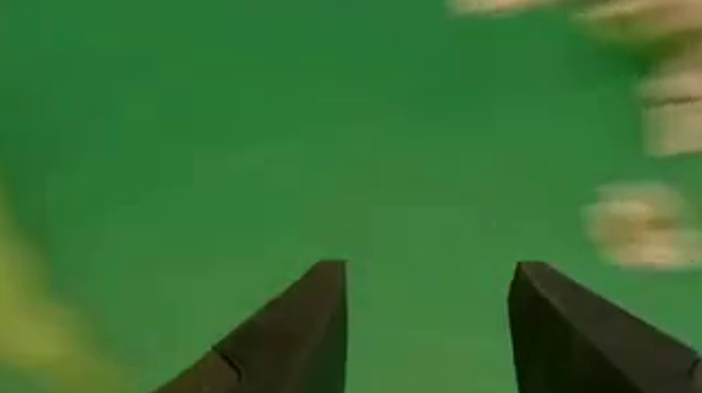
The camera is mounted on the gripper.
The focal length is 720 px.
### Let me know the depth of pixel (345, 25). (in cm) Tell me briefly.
In camera coordinates, pixel (345, 25) has a depth of 26.3 centimeters.

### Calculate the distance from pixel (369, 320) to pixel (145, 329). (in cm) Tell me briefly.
A straight line from pixel (369, 320) to pixel (145, 329) would be 6.6 centimeters long.

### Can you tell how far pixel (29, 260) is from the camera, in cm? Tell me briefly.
The range from the camera to pixel (29, 260) is 20.2 centimeters.

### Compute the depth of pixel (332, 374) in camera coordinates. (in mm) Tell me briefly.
The distance between the lens and pixel (332, 374) is 88 millimeters.

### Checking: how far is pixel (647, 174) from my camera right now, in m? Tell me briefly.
Measured from the camera, pixel (647, 174) is 0.275 meters away.

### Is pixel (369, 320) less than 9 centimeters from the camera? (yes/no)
No

